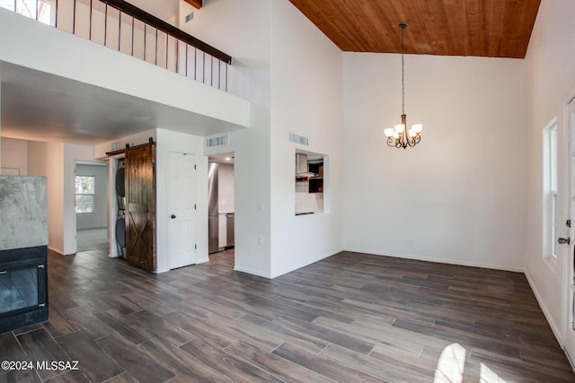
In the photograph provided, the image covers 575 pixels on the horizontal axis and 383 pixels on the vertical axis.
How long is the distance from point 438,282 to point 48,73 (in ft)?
18.2

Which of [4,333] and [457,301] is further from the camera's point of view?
[457,301]

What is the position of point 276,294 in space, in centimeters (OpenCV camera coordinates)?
(-15, 141, 391)

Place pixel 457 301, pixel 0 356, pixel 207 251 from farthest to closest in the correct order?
pixel 207 251 > pixel 457 301 > pixel 0 356

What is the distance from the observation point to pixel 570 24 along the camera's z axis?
2328mm

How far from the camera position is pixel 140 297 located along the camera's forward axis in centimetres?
381

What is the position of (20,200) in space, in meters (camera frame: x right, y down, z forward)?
(-2.79, 0.09, 3.00)

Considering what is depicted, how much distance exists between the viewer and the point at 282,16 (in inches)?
192

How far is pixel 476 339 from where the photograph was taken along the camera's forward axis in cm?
274

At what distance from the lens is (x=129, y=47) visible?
684 centimetres

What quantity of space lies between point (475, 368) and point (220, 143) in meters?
4.69

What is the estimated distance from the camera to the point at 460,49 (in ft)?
16.9

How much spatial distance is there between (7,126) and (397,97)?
23.3 feet

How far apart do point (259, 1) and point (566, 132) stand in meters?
4.53

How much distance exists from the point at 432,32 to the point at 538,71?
1.70 metres

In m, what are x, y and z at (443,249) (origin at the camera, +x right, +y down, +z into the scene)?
(3.07, 1.15, 5.64)

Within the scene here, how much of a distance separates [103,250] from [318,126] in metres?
5.78

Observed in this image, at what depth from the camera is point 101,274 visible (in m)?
4.91

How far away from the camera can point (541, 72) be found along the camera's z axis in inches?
141

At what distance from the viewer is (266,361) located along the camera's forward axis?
2393 millimetres

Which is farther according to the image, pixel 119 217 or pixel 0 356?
pixel 119 217

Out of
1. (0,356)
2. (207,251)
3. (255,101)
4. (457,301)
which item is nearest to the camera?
(0,356)

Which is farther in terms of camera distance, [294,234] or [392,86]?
[392,86]
